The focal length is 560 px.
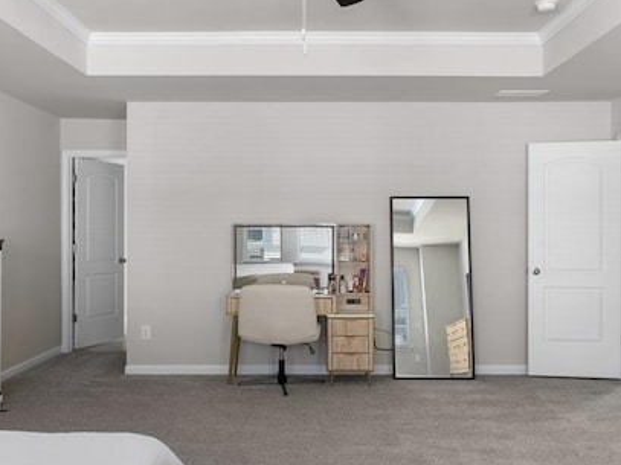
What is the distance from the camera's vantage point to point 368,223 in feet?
16.8

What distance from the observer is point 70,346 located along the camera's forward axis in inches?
229

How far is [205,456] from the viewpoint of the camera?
308 centimetres

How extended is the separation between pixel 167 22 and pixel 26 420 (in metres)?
2.91

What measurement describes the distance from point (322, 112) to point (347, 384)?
2.43 meters

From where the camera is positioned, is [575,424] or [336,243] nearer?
[575,424]

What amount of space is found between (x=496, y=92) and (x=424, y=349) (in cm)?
229

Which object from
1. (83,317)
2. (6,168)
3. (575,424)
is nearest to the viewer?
(575,424)

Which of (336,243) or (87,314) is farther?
(87,314)

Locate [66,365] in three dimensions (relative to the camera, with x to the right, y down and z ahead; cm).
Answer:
(-236, 129, 523)

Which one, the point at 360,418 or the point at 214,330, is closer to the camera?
the point at 360,418

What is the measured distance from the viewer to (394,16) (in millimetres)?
3856

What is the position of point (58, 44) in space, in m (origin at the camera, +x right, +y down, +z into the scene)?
(-1.71, -1.27, 3.70)

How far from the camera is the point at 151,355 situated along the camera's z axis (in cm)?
499

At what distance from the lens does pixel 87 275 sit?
5959mm

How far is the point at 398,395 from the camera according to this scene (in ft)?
14.4

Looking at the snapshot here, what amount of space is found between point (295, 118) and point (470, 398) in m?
2.81

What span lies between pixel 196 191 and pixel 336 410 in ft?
7.61

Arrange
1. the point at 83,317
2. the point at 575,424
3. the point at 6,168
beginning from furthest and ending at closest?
1. the point at 83,317
2. the point at 6,168
3. the point at 575,424

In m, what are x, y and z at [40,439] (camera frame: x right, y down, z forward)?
(-0.78, 0.60, 1.56)

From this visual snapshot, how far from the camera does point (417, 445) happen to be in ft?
10.8

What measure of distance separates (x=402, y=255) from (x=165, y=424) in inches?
99.8

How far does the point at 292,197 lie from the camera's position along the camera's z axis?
16.7 feet
